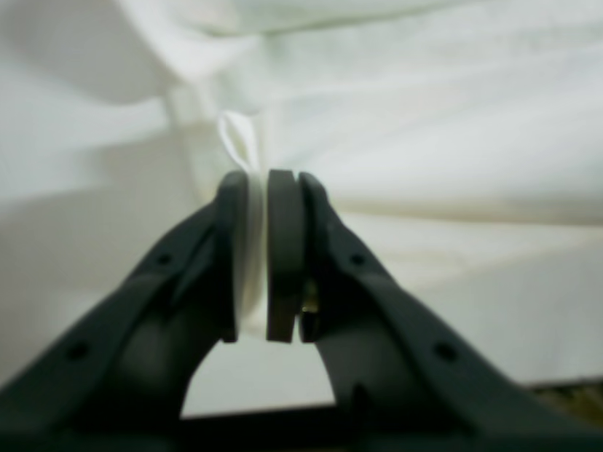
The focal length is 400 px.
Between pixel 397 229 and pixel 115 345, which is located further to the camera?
pixel 397 229

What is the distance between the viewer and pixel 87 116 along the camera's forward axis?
171mm

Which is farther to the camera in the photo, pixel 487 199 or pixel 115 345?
pixel 487 199

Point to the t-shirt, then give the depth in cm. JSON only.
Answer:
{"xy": [448, 100], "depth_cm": 15.5}

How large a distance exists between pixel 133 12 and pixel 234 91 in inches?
2.11

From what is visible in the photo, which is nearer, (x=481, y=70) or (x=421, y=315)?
(x=421, y=315)

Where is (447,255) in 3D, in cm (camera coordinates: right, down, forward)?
(6.3, 1.3, 17.8)

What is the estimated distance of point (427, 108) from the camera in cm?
15.3

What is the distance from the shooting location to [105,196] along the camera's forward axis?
18.1cm

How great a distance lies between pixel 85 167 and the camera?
0.582 feet

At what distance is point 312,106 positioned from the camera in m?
0.15

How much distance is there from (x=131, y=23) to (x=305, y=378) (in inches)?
7.05

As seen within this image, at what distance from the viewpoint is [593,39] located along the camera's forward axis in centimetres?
15.3

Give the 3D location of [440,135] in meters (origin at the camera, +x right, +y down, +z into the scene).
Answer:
(0.052, -0.034, 0.153)

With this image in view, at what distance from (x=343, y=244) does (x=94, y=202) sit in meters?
0.14

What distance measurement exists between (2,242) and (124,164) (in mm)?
81

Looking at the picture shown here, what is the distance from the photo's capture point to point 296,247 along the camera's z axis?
0.09m

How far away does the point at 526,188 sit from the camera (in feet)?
0.53
